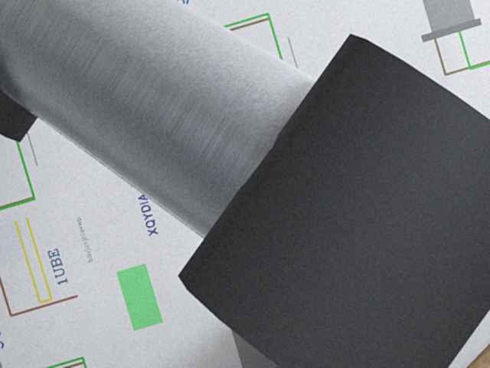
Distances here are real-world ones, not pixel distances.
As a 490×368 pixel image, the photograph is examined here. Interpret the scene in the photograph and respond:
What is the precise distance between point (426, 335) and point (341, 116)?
8.0 centimetres

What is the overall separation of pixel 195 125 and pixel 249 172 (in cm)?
3.8

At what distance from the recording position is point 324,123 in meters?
0.560

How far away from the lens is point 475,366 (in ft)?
3.205

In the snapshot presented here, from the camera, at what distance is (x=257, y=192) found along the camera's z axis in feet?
1.861

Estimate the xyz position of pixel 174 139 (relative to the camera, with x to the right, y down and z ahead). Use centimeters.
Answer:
(-2.7, -1.7, 61.9)

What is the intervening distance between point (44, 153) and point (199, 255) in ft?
1.396

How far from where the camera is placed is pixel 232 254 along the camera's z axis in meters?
0.562

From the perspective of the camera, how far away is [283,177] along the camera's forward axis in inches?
22.12

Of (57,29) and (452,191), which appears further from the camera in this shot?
(57,29)

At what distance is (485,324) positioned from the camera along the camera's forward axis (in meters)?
0.995

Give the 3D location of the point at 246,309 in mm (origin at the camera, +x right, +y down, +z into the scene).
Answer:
(1, 42, 549)

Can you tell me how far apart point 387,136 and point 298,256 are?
0.050 metres

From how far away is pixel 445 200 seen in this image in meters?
0.541

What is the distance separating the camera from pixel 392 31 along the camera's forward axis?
38.90 inches

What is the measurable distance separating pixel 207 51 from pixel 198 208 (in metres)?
0.066

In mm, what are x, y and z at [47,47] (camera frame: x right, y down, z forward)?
(-83, -58, 686)

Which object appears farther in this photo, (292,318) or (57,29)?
(57,29)

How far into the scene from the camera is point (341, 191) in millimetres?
546

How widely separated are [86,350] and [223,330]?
3.37 inches

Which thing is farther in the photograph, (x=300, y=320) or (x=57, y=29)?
(x=57, y=29)
